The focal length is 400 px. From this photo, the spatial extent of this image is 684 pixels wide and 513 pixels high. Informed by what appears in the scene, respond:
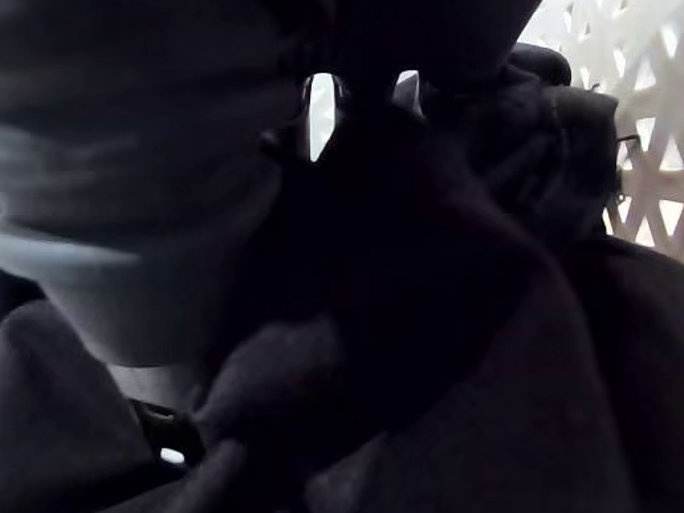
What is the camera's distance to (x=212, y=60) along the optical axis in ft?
0.138

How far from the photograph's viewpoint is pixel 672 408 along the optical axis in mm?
62

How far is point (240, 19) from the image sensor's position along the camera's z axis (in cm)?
4.2

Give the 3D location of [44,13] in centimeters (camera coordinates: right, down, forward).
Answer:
(-2.5, -2.0, 3.4)

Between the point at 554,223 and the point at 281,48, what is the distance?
80 mm

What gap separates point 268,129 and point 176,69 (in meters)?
0.014

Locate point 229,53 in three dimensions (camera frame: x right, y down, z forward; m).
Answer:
(-0.012, -0.021, 0.043)

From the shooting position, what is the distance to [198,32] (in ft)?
0.130

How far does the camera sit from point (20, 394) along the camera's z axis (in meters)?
0.066

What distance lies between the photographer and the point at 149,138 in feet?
0.139

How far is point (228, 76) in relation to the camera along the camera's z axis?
44 mm

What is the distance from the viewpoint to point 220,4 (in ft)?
0.131

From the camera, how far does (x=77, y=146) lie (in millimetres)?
41

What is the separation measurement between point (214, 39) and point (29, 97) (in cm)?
1.9

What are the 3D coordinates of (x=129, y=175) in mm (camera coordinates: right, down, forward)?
(-23, -9, 44)
